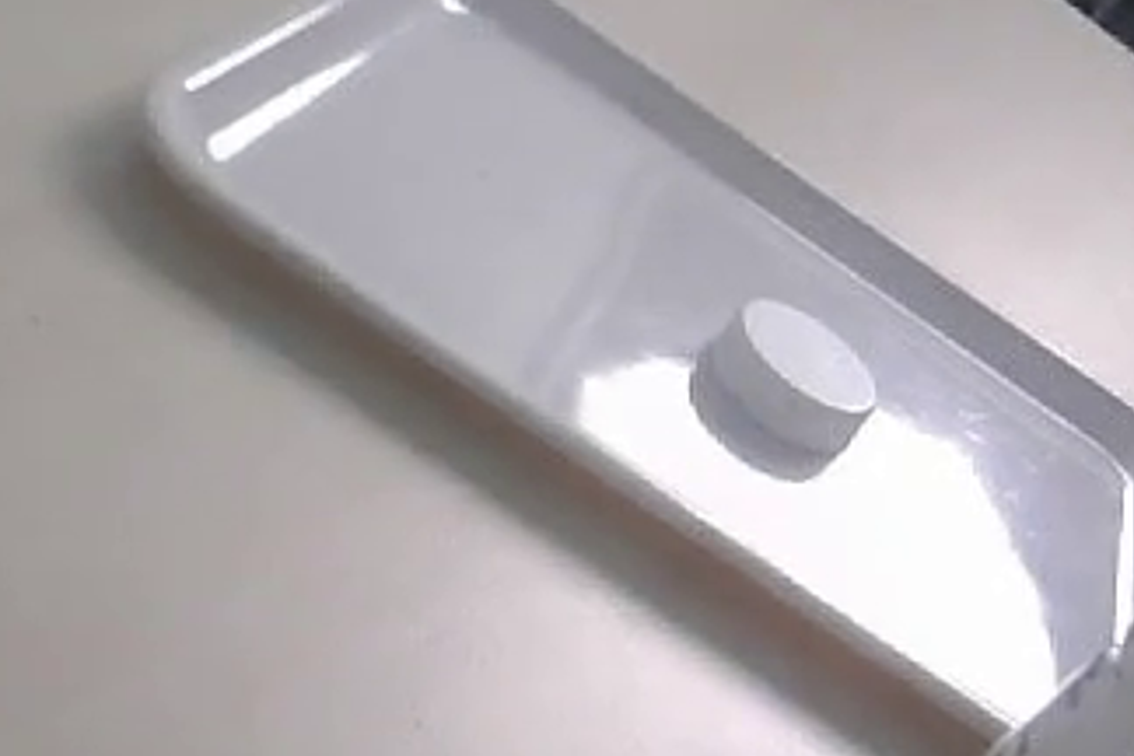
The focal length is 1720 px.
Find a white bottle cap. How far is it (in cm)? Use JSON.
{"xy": [782, 362], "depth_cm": 38.4}
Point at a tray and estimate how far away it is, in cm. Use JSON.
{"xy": [463, 166], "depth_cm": 40.5}
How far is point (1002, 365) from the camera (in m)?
0.481
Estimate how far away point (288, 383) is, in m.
0.317
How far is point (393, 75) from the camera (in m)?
0.419
